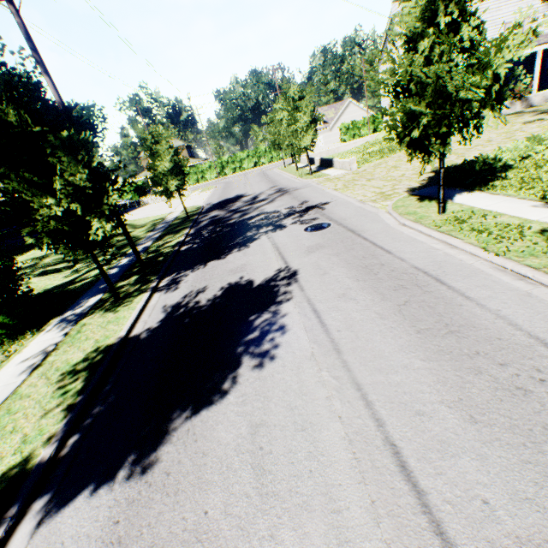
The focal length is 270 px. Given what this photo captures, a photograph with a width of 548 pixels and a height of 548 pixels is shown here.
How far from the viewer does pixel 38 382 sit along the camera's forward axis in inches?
240

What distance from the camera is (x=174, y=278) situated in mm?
10117

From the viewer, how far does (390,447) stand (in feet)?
10.6

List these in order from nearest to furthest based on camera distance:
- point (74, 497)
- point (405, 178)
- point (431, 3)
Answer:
point (74, 497), point (431, 3), point (405, 178)

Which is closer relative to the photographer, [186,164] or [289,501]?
[289,501]

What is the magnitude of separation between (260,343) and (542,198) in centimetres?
917

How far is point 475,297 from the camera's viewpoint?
16.9 feet

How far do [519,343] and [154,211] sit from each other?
31061mm

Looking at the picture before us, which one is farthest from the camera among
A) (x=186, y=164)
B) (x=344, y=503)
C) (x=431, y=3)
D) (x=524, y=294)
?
(x=186, y=164)

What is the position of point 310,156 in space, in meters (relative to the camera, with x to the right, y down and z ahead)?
(5.06, -16.37, 38.09)

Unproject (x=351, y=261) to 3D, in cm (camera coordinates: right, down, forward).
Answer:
(218, -35, 771)

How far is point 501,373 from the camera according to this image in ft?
12.1

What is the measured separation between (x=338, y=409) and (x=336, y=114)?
2694 inches

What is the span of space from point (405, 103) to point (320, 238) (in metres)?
4.57

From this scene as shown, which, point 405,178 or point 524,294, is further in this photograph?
point 405,178

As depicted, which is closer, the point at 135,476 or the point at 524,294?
the point at 135,476

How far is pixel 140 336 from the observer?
701cm

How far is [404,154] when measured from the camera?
65.0 ft

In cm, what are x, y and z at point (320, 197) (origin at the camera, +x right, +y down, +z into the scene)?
(271, -445, 1591)

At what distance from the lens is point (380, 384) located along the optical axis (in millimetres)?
4000

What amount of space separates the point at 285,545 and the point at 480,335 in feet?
12.9

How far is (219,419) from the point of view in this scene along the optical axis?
13.6 feet

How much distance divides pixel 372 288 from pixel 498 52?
6621 millimetres
